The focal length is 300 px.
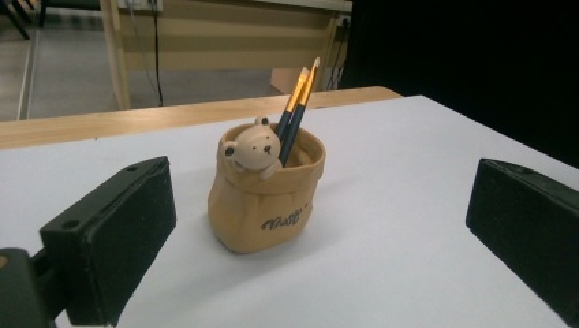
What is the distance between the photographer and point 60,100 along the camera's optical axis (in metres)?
1.751

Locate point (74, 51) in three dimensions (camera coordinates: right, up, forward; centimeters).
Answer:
(-177.4, 93.2, 242.5)

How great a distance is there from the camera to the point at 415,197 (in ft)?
1.062

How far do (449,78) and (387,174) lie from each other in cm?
100.5

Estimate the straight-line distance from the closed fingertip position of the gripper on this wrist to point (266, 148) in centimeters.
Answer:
6.4

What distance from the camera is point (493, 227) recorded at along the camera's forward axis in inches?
3.33

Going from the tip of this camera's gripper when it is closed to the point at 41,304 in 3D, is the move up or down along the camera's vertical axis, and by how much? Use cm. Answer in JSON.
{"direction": "down", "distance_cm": 2.0}

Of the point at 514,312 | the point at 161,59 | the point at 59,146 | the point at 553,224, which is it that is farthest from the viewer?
the point at 161,59

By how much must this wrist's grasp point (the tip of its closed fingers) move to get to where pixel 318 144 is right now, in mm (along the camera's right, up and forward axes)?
(13, 17, 116)

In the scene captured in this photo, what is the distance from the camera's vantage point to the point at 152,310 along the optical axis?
180 millimetres

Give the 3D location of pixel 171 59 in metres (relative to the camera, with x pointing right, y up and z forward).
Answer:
(-0.579, 0.513, 1.447)

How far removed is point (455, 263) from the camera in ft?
0.837

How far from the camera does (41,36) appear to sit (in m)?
2.591

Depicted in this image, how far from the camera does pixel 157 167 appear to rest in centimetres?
8.6

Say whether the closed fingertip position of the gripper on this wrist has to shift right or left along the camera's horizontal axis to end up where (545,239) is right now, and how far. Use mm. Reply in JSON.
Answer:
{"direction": "right", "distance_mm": 51}

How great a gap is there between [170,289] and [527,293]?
0.278m

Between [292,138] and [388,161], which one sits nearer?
[292,138]

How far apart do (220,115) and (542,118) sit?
1.015 meters

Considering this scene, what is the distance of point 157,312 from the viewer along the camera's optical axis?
18.0 cm

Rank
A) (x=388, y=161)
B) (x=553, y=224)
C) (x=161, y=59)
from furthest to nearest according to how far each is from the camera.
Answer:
(x=161, y=59) > (x=388, y=161) > (x=553, y=224)

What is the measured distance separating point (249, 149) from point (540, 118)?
3.665ft

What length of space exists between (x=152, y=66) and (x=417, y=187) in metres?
1.426

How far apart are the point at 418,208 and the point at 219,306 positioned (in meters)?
0.221

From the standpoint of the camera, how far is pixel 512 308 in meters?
0.226

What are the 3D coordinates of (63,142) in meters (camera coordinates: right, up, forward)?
(-0.229, 0.022, 0.297)

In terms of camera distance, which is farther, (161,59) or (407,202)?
(161,59)

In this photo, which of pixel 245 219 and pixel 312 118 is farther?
pixel 312 118
